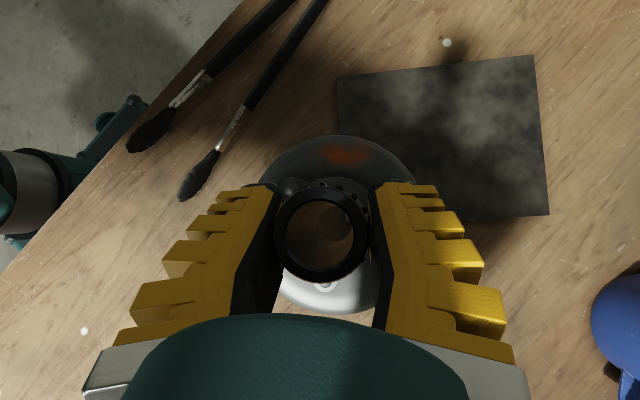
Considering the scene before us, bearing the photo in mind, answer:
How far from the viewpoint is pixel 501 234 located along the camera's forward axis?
0.786ft

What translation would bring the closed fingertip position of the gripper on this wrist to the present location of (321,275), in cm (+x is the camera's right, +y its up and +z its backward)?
(-0.2, -1.2, 2.3)

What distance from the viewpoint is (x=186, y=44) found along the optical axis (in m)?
1.24

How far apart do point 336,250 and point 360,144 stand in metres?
0.07

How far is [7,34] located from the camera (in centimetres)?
134.9

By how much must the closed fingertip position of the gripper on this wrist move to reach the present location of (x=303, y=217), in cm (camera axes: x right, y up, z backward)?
(-0.9, 0.4, -0.6)

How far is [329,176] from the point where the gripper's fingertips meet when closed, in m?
0.07

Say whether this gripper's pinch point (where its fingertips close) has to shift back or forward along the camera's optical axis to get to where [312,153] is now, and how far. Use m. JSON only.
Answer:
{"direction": "forward", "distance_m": 0.065}

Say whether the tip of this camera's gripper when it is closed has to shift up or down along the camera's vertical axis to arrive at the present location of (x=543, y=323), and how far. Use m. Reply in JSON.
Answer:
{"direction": "down", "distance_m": 0.086}

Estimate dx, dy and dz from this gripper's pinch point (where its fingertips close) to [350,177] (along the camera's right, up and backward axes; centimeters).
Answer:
(1.7, 2.6, -6.3)

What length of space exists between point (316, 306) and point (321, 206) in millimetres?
71

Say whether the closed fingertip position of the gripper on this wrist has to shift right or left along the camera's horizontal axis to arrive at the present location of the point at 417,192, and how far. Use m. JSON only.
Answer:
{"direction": "right", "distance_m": 0.032}

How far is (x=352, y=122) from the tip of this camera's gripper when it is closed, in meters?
0.16

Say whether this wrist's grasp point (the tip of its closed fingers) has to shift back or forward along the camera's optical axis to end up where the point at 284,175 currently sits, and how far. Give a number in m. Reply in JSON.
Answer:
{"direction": "forward", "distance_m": 0.067}

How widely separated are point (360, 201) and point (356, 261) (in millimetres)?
85

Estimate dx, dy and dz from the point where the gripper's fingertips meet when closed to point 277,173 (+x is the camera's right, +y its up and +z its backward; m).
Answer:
(-0.029, 0.028, -0.068)

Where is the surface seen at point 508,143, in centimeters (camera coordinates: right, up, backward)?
(15.1, 4.5, -23.6)

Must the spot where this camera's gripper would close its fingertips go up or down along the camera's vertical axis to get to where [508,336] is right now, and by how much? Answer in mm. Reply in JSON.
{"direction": "down", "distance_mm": 98}

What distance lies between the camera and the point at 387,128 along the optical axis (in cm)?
24.8

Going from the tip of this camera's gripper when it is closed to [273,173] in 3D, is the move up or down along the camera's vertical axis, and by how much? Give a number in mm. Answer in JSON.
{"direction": "up", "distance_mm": 29}
